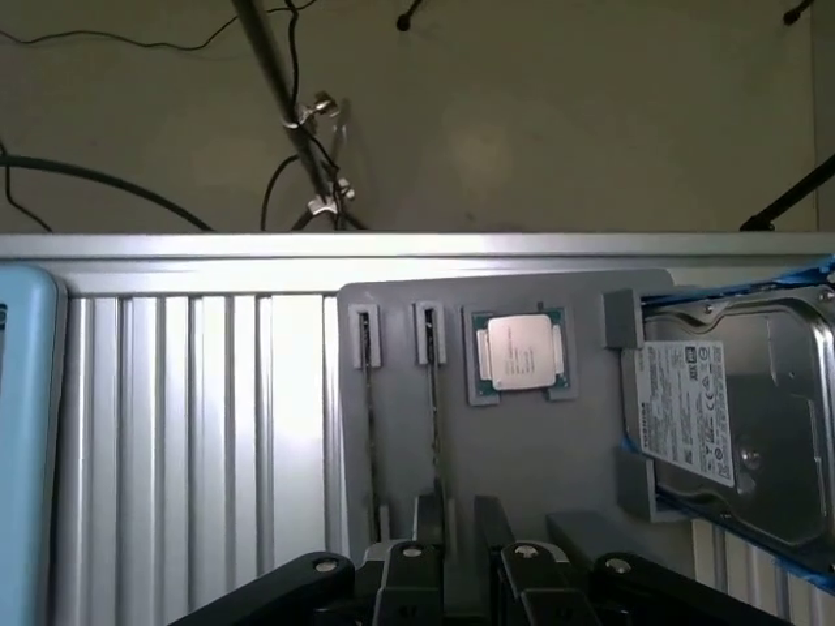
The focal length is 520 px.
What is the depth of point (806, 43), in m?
1.31
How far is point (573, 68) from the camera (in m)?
1.25
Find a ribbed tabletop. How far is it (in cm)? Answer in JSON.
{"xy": [294, 417], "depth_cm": 29.9}
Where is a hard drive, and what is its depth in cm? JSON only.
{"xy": [731, 417], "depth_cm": 21.3}
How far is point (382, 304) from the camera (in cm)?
30.1
